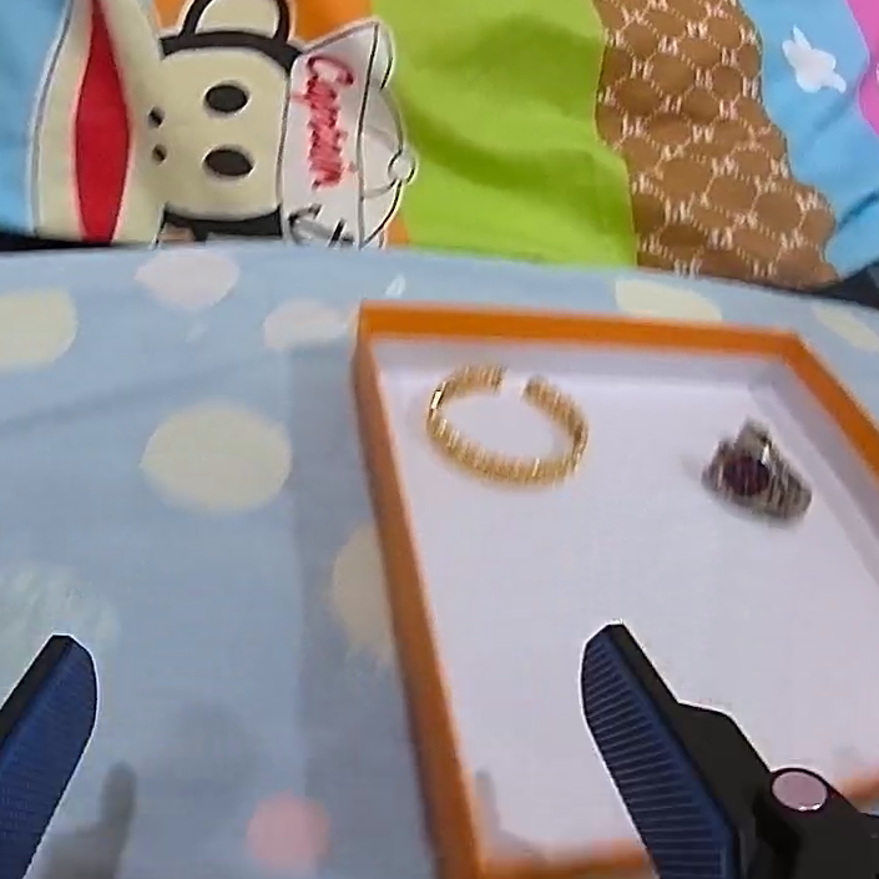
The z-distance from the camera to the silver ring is 256 mm.
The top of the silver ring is 19 mm above the tabletop.
